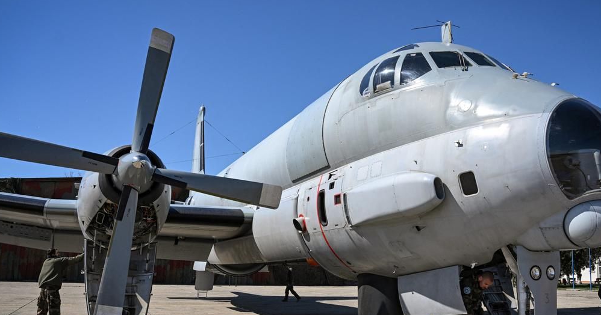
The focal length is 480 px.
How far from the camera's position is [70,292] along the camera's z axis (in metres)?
23.9

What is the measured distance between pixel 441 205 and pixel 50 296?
7504mm

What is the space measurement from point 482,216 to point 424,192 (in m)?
0.76

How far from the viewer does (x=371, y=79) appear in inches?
308

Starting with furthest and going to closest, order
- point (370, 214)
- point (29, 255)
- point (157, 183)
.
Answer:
point (29, 255) → point (157, 183) → point (370, 214)

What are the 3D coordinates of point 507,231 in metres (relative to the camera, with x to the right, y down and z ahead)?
(2.55, 0.91, 5.89)

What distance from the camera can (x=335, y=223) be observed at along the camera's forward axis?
7525 mm

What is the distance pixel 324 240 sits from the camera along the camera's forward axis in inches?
308

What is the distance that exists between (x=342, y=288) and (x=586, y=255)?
35620mm

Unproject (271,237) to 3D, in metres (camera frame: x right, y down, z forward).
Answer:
(-0.56, 1.56, 9.47)

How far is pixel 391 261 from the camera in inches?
278

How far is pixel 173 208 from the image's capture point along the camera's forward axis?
10362 millimetres

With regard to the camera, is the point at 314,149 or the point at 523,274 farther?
the point at 314,149

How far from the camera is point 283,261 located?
9574 mm

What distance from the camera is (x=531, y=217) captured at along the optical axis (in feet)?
18.6

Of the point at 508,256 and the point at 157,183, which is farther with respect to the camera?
the point at 157,183

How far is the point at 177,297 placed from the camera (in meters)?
22.7

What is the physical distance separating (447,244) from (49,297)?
7.45 m

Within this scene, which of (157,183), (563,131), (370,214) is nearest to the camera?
(563,131)

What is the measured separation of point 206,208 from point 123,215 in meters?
2.92

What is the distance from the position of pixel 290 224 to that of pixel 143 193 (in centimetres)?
262

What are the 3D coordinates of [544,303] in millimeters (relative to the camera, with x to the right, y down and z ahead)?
(3053, 1826, 5958)

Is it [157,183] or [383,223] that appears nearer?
[383,223]
